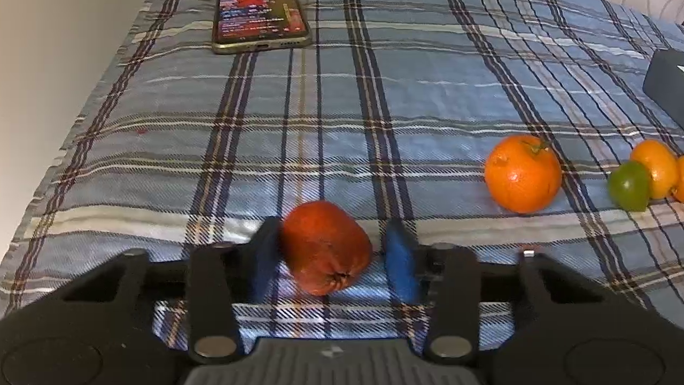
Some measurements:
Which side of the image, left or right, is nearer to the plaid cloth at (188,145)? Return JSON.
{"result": "left"}
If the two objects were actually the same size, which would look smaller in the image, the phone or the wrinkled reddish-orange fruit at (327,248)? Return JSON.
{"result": "the phone"}
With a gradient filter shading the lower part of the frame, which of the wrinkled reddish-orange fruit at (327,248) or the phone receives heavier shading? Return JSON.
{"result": "the wrinkled reddish-orange fruit"}
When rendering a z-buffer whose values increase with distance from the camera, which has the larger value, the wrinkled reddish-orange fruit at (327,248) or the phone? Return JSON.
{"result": "the phone"}
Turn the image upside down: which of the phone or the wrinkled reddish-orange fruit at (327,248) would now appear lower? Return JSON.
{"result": "the phone"}
